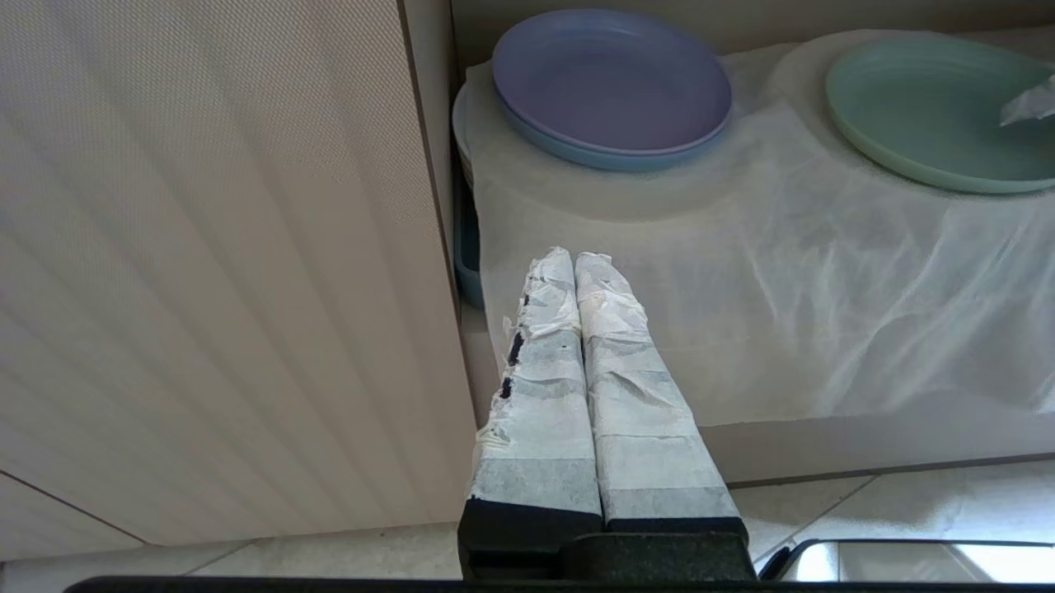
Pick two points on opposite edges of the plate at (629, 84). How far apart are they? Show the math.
True size: about 19.3 cm
Edges: (493, 66), (731, 98)
Size in pixels = sqrt((731 - 493)^2 + (98 - 66)^2) = 240 px
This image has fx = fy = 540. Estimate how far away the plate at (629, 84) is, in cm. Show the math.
Depth = focal length * true size / size in pixels = 540 * 19.3 / 240 = 43.4 cm
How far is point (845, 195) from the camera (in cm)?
38.6
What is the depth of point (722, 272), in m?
0.360
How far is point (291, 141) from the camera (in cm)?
22.2
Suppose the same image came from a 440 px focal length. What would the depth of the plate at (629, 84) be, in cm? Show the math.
Depth = focal length * true size / size in pixels = 440 * 19.3 / 240 = 35.4 cm
